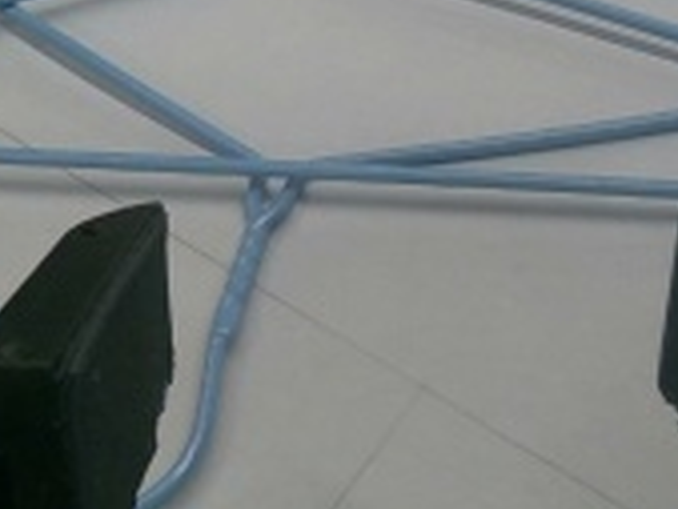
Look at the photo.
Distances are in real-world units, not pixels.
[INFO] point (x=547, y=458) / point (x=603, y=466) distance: 1.1 cm.
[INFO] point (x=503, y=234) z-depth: 20.6 cm.
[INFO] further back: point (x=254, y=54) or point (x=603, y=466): Point (x=254, y=54).
